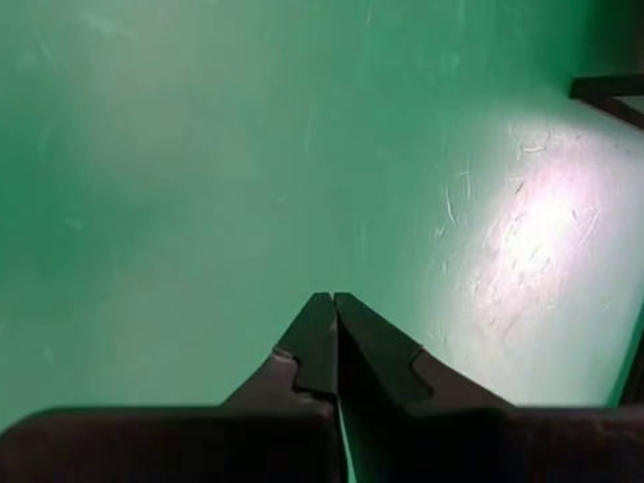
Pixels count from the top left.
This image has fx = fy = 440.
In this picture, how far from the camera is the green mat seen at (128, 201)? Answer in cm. 13.8 centimetres
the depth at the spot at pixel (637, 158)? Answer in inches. 12.9 inches
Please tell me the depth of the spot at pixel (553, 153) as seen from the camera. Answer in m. 0.268 metres
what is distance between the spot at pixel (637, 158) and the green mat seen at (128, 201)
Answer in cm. 34.7 centimetres
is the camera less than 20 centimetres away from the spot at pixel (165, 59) yes
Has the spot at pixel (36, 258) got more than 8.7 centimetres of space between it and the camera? yes
